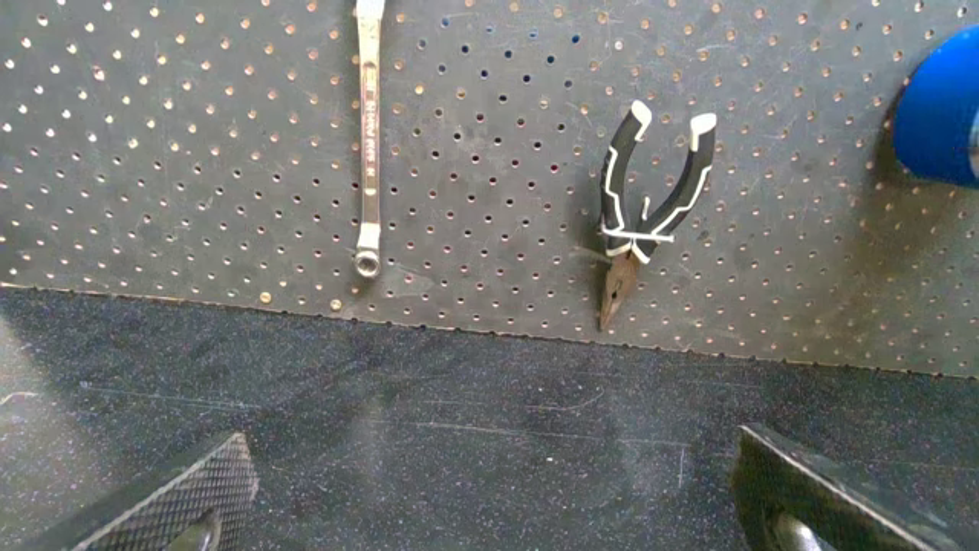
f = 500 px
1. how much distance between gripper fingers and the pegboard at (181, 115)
31.8 cm
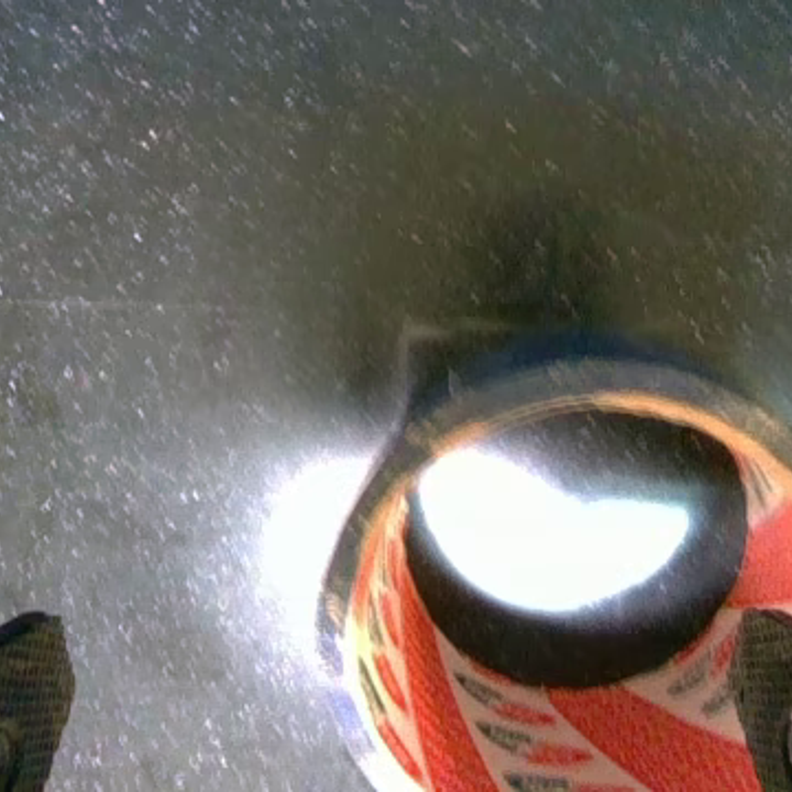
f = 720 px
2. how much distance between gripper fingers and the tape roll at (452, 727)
6.2 cm
